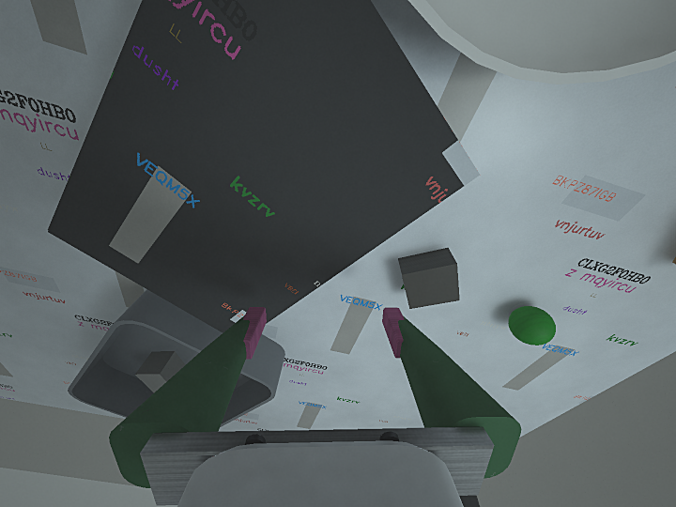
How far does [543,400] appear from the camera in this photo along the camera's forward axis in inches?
10.83

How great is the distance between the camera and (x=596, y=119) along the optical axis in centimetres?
12.4

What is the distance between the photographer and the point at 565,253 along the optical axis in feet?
0.551

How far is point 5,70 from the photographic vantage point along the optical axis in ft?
0.410

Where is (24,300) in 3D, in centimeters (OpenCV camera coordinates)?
(-28.2, 4.3, 22.5)

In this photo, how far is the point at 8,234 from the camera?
0.601 feet

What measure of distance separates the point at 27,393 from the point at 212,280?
16.52 inches

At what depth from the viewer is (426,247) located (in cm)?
17.1

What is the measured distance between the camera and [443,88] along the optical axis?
120mm

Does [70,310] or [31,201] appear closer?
[31,201]

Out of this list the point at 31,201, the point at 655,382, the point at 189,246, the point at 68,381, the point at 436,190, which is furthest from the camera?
the point at 655,382

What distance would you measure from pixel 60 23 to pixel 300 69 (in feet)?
0.395

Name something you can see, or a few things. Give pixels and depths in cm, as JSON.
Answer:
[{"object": "block", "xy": [430, 278], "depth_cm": 16.3}, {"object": "ball", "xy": [531, 325], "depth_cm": 17.7}, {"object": "book", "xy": [254, 152], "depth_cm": 10.8}, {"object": "tray", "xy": [139, 342], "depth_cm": 24.7}]

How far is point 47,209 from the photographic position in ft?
0.557

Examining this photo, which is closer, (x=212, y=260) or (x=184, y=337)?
(x=212, y=260)

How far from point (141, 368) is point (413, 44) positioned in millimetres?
327

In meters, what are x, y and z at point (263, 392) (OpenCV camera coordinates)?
(-0.071, 0.132, 0.238)

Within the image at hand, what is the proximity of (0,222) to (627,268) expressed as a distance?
1.443 feet
